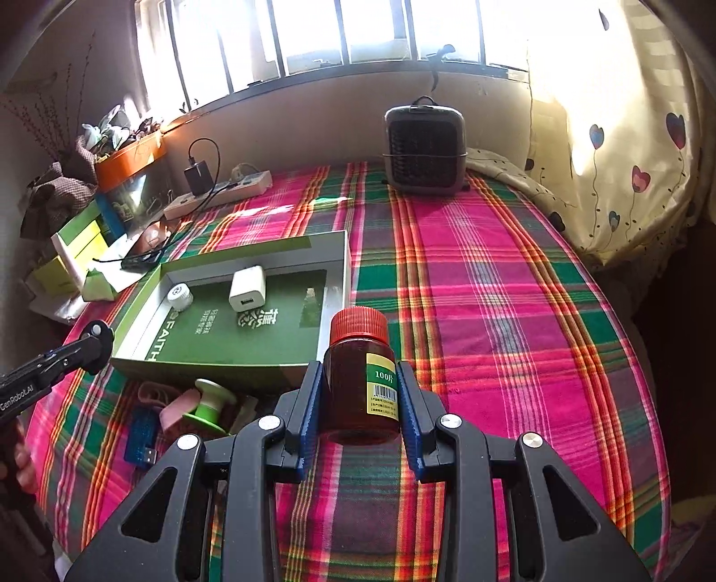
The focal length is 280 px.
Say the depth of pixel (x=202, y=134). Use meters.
0.518 m

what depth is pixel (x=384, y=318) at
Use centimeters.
12.5 cm

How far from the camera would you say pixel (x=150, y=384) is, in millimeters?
177 mm

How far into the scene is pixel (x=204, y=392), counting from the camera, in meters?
0.161 m

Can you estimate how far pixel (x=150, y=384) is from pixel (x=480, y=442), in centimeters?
24.1 cm

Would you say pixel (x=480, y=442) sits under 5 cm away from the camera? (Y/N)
N

